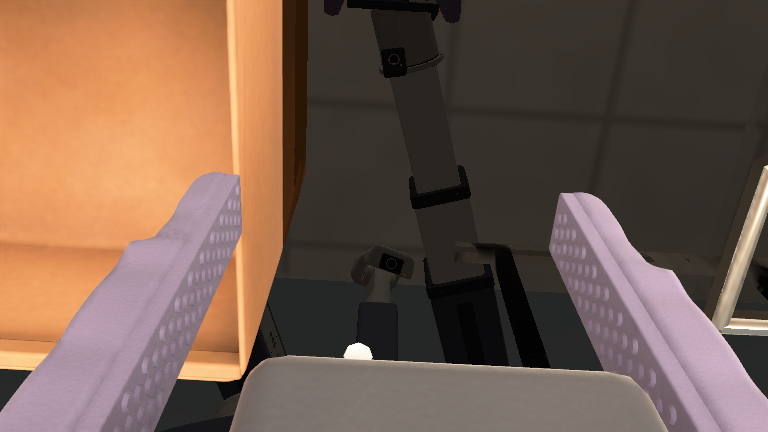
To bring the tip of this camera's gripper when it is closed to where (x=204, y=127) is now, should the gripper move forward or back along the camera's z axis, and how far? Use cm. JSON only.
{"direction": "forward", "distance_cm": 17.2}

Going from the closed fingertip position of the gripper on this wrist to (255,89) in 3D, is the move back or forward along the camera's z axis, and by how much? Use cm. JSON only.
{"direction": "forward", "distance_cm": 8.9}

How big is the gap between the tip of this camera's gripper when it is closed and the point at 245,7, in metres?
0.108

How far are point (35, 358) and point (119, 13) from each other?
0.542 ft

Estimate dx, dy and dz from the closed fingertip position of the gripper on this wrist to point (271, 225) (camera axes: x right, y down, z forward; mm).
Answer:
(-60, 6, 154)

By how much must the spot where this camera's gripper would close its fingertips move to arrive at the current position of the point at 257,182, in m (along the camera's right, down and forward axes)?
(-0.058, -0.013, 0.107)

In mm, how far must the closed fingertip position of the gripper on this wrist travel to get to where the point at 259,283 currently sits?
146

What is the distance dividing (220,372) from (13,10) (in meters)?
0.204

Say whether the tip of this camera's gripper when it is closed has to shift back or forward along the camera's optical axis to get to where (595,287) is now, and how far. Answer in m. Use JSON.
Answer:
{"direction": "back", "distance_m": 0.035}

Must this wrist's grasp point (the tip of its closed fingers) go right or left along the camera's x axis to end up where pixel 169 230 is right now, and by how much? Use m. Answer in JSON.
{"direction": "left", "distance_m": 0.048}

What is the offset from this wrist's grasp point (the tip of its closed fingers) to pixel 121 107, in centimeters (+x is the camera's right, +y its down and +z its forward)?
(-14.0, -5.5, 16.8)

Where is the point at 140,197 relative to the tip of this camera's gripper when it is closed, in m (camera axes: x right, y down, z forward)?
(-0.139, -0.009, 0.190)

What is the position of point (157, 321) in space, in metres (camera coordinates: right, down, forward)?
(-0.037, 0.017, 0.107)

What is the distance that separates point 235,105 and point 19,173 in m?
0.195

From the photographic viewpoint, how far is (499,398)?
0.154 ft

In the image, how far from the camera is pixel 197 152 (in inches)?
13.66

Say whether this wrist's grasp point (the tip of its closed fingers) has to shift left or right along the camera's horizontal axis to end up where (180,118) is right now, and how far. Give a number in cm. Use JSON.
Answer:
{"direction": "left", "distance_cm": 11.0}

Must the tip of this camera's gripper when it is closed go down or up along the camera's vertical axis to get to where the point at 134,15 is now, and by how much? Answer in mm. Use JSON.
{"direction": "up", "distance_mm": 97}

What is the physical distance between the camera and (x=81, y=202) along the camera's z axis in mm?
360

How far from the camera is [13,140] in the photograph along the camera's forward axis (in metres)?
0.345
